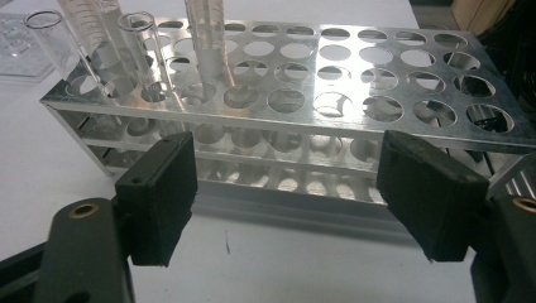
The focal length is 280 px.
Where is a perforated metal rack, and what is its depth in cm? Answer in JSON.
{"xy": [324, 85], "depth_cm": 14.4}
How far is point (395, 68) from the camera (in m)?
0.152
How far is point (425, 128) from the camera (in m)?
0.122
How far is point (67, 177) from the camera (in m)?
0.206
